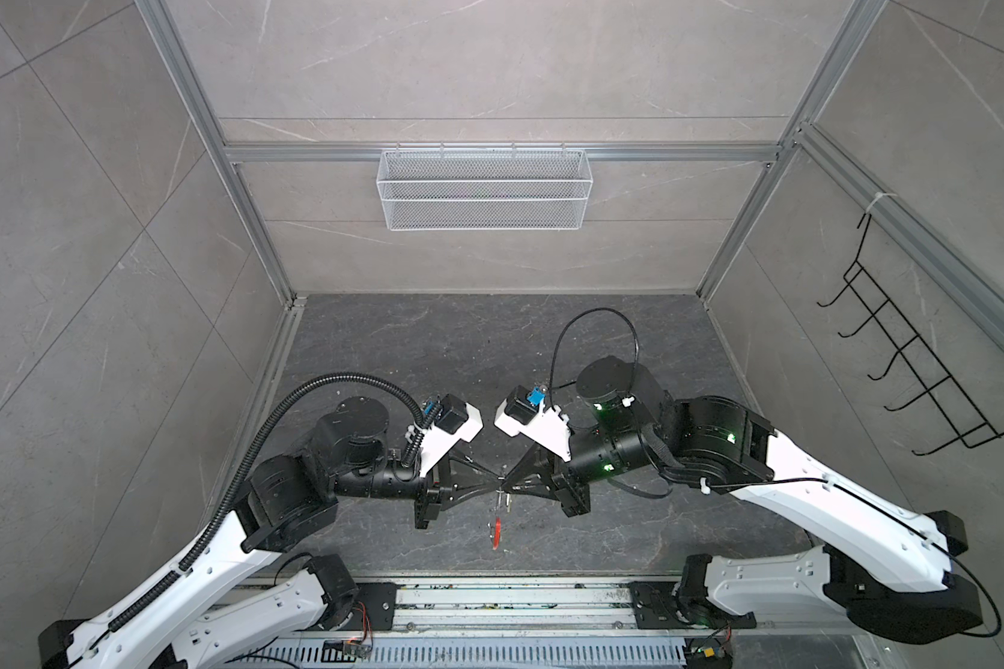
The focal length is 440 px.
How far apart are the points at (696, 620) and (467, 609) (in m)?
0.36
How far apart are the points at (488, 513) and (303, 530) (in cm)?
49.0
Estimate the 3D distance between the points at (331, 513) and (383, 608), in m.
0.41
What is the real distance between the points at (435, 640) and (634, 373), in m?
0.60
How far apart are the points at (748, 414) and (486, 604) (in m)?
0.58
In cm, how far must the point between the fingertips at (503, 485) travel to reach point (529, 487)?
3.4
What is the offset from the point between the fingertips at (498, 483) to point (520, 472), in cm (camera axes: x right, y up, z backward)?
2.4, 2.2, 2.6
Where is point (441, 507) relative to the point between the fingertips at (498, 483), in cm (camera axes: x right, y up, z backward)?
-6.9, -2.1, 2.3
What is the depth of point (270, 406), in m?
1.02
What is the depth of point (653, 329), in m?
1.15
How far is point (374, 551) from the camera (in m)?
0.81
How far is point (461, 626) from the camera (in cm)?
74.1
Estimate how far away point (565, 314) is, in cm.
118.2
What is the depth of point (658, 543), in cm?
81.9
